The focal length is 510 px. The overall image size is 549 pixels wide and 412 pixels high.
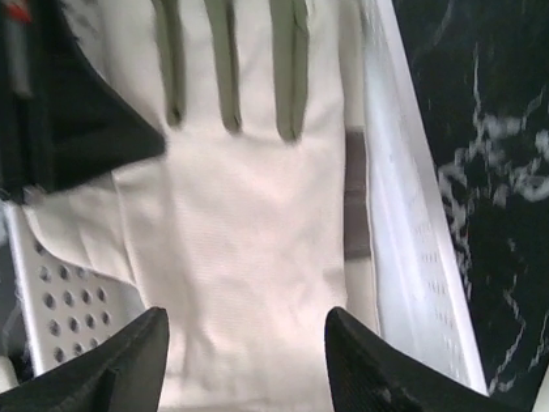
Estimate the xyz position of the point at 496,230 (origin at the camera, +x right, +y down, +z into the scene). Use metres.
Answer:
(0.123, 0.014, 0.288)

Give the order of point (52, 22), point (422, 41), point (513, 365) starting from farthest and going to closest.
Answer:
point (422, 41), point (513, 365), point (52, 22)

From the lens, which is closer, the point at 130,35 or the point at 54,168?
the point at 54,168

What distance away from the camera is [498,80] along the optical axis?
297 millimetres

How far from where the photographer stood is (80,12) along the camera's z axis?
0.297m

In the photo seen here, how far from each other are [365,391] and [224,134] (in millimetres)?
224

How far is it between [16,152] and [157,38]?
11.0 centimetres

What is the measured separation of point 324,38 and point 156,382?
0.224m

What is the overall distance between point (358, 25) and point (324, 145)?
0.241 feet

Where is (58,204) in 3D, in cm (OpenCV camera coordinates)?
(-11.8, -0.1, 27.5)

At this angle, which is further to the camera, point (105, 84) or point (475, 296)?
point (475, 296)

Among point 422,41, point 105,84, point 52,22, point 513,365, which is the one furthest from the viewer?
point 422,41

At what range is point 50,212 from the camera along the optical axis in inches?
10.59

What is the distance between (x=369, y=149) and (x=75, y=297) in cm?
18.8

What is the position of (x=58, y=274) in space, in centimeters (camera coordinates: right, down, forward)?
(-11.9, 3.7, 27.6)

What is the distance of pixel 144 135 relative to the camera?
0.279 m

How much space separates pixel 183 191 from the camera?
11.89 inches

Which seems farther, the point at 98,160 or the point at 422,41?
the point at 422,41

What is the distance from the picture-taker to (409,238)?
283mm

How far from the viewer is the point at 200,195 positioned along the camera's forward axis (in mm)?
301

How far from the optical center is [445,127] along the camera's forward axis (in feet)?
0.985

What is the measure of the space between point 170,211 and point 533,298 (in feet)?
0.687

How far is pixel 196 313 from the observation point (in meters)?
0.297
